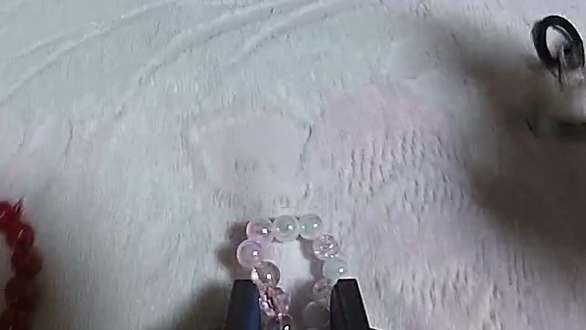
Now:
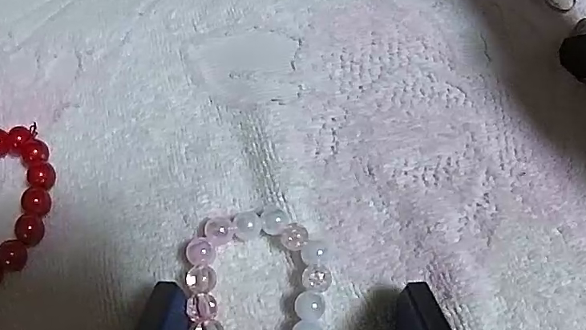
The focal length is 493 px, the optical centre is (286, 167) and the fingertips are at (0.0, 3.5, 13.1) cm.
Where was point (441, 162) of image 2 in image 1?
[449, 277]
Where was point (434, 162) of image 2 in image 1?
[442, 277]
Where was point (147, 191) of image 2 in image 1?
[142, 291]
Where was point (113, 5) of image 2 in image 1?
[110, 64]
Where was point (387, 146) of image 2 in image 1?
[395, 258]
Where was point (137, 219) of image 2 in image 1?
[133, 320]
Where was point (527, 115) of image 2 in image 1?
[535, 224]
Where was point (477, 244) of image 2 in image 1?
out of view
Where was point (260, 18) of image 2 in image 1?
[269, 99]
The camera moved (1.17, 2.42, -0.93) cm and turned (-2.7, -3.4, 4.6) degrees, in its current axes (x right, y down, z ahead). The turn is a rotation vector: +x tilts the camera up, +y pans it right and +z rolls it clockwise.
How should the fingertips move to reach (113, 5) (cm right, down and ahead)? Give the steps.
Match in image 1: (110, 64)
Lens distortion: too large to triangulate
Depth ≈ 19.1 cm
Right of the camera ≈ -7.3 cm
Down from the camera ≈ -6.9 cm
Offset = (right, down, depth) - fingertips = (-7.3, -6.9, 19.1) - (0.0, 3.5, 13.1) = (-7.3, -10.4, 6.0) cm
Between the fingers? no
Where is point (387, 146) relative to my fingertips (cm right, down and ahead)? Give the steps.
Match in image 1: (395, 258)
Lens distortion: small
Corrected for the turn = (395, 258) rotated by (2.7, 3.4, -4.6) degrees = (431, 225)
Parallax in y = 225 - 146 = 79 px
Pixels from centre = 225 - 167 = 58 px
Depth = (focal length * move down - pixels from centre * move ahead) / parallax = (493 * 2.42 - 58 * (-0.93)) / 79 = (1193.06 - (-53.94)) / 79 = 1247 / 79 = 15.8 cm
Right of the camera = (x - centre x) * depth / focal length = (387 - 286) * 15.8 / 493 = 3.2 cm
Down from the camera = (y - centre y) * depth / focal length = (146 - 167) * 15.8 / 493 = -0.7 cm
Offset = (right, down, depth) - fingertips = (3.2, -0.7, 15.8) - (0.0, 3.5, 13.1) = (3.2, -4.2, 2.7) cm
Between the fingers? no
